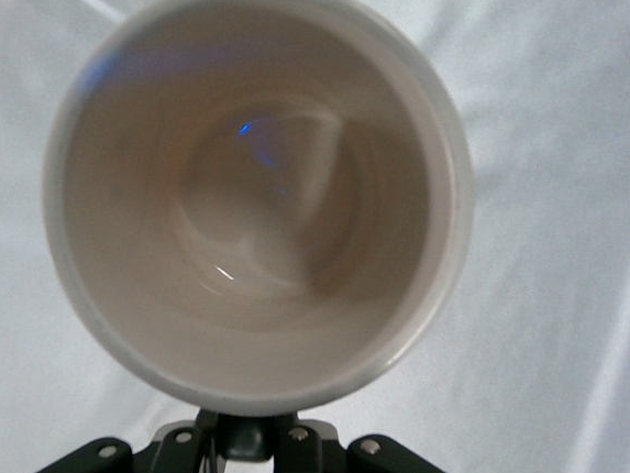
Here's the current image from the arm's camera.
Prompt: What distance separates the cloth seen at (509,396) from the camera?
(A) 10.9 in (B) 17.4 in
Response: (A) 10.9 in

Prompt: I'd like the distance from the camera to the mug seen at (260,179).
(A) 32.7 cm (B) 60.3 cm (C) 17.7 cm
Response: (C) 17.7 cm

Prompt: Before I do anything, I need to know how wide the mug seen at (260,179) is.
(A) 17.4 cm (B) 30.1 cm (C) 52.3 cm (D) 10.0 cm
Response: (D) 10.0 cm

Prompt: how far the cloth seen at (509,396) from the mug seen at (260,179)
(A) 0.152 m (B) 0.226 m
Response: (B) 0.226 m

